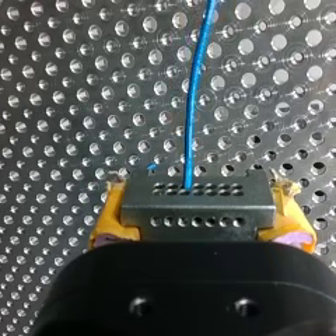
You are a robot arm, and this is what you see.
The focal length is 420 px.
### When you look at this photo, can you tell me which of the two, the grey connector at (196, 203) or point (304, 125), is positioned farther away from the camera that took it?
point (304, 125)

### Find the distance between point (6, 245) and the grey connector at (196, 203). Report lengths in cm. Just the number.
31.9

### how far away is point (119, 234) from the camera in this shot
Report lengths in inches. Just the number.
4.6

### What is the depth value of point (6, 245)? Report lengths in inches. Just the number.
15.3

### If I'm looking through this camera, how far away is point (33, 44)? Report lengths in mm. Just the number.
306

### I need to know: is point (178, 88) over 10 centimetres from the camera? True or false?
True.

